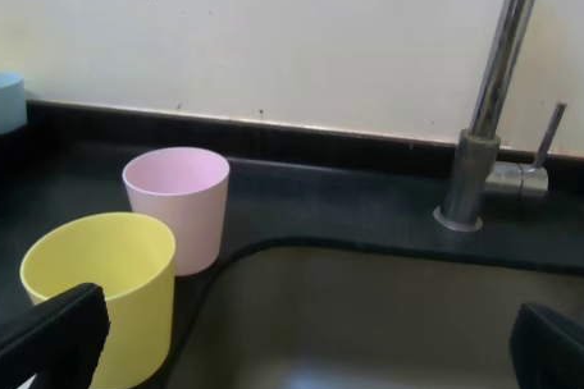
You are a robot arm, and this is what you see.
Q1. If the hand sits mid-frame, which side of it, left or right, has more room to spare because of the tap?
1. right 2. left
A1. 2.

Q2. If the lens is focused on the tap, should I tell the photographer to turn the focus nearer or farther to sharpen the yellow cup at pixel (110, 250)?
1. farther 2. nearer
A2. 2.

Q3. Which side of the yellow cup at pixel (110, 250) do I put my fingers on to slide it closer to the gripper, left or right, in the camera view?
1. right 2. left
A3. 2.

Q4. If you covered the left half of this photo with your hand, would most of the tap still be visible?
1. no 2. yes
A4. 2.

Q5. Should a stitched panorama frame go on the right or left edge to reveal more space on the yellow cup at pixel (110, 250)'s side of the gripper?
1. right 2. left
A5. 2.

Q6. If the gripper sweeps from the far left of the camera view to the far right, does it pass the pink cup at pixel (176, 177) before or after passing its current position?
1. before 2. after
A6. 1.

